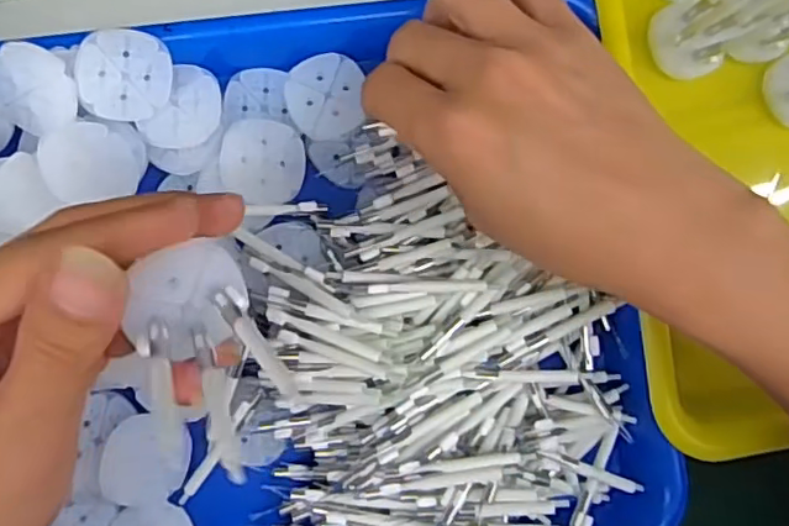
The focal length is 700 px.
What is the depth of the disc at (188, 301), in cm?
20.3
